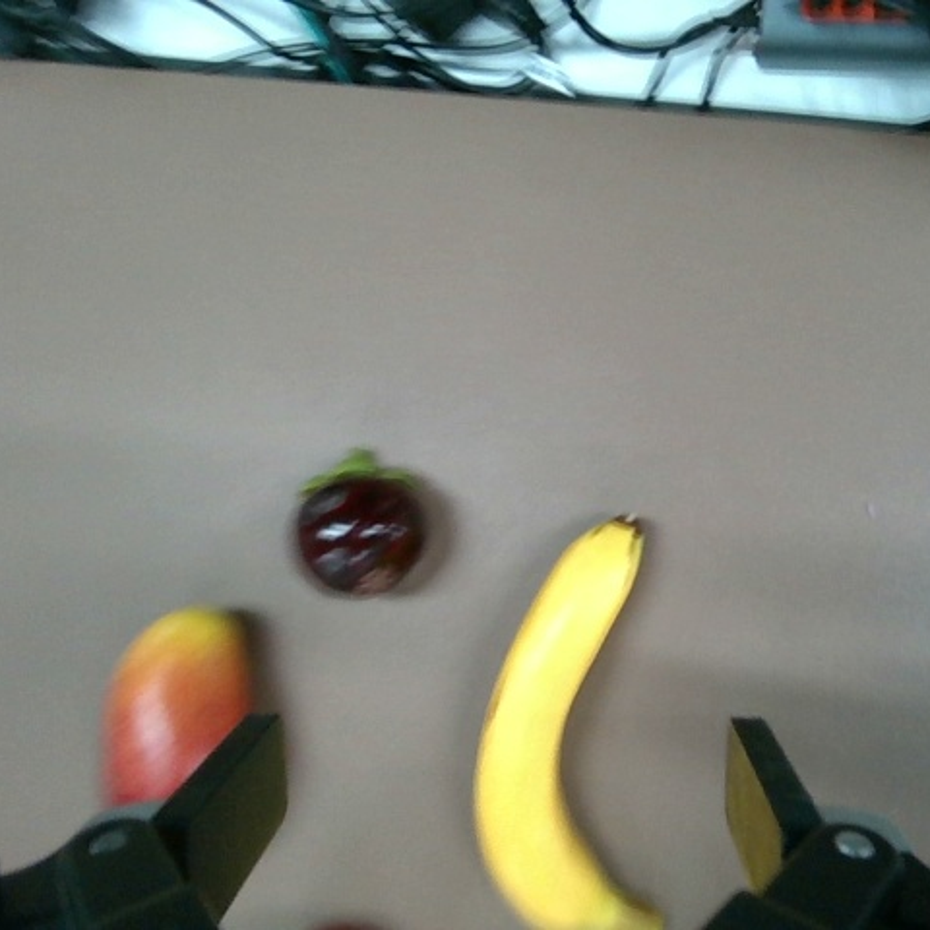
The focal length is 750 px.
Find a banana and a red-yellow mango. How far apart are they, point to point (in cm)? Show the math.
Banana: pixel (549, 744), depth ≈ 32.3 cm
Red-yellow mango: pixel (175, 702), depth ≈ 32.8 cm
Difference in the image plane ≈ 16.6 cm
Depth difference = 32.8 - 32.3 = 0.5 cm
Straight-line distance = √(difference in the image plane² + depth difference²) = √(16.6² + 0.5²) = 16.6 cm
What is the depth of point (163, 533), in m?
0.387
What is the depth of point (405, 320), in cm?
38.0
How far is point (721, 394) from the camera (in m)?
0.358
